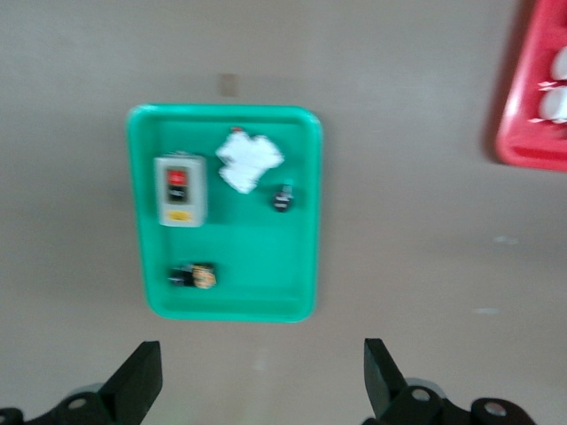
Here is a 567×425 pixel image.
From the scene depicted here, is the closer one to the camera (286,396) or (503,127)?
(503,127)

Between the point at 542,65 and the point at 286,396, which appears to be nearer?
the point at 542,65

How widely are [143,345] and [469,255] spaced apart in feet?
1.732

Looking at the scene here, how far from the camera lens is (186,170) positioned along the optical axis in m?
0.459

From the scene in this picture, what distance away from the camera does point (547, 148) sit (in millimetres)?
481

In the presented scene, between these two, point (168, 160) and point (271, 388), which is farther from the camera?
point (271, 388)

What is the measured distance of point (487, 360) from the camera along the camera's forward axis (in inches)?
23.53

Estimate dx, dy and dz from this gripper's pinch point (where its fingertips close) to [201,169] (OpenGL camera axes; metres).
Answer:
(-0.105, 0.126, -0.304)

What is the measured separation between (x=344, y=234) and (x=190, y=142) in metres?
0.267

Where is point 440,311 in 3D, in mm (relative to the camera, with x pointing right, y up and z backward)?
(258, -159, -570)

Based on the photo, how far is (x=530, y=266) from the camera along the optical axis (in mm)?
541

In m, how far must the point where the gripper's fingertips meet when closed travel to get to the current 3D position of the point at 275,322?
0.438

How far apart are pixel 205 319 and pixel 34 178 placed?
0.341 m

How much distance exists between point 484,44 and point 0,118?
68.1 cm

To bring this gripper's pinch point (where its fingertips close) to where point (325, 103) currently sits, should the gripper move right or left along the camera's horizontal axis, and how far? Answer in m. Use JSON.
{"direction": "right", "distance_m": 0.065}

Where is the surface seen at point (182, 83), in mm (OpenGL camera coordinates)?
(-144, 184, -473)

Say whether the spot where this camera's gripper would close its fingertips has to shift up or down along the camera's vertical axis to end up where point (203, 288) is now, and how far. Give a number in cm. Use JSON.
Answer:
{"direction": "down", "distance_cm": 5.0}

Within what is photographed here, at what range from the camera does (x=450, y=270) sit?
0.547 m

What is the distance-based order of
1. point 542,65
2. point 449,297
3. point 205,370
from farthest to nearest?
point 205,370 → point 449,297 → point 542,65

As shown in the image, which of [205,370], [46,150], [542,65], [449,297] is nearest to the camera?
[542,65]

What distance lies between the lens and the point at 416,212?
0.519m

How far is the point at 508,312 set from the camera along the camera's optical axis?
22.35 inches

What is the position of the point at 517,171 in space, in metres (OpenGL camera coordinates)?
(0.338, 0.066, -0.497)

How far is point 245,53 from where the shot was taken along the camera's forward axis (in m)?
0.459

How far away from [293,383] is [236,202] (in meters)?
0.355

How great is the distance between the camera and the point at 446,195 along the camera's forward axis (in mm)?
510

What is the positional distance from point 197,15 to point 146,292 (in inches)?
16.89
